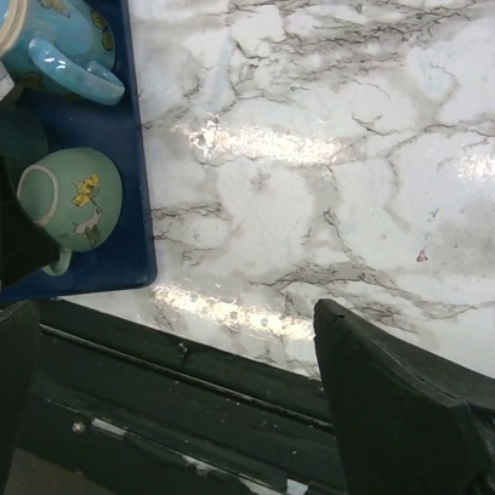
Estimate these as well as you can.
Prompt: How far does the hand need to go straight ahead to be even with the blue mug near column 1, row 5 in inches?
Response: Roughly 10.0 inches

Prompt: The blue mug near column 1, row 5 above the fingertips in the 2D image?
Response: Yes

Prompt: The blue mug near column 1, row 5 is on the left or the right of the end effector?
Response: Left

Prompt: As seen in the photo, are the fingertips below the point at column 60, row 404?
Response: No

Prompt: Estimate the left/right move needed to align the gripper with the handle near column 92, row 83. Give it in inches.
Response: Left 2.7 inches

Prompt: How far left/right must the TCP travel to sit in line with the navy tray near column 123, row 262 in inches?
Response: Left 2.2 inches

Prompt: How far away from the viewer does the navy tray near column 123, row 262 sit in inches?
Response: Roughly 16.6 inches

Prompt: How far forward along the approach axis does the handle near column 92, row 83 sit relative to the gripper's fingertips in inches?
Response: Roughly 9.6 inches

